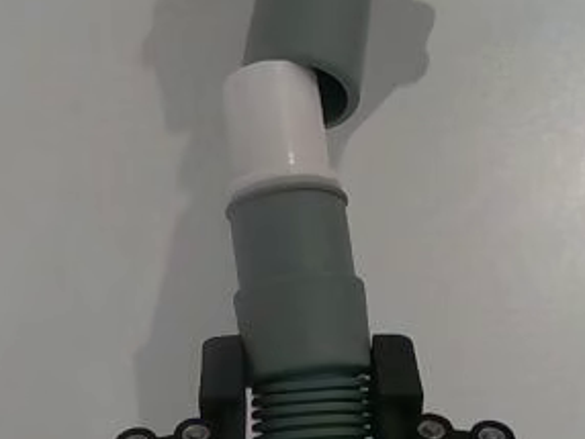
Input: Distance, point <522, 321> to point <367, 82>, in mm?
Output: approx. 98 mm
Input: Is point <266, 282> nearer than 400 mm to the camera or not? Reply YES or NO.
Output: YES
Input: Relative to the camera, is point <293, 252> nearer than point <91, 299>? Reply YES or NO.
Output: YES
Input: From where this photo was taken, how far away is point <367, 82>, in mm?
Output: approx. 287 mm
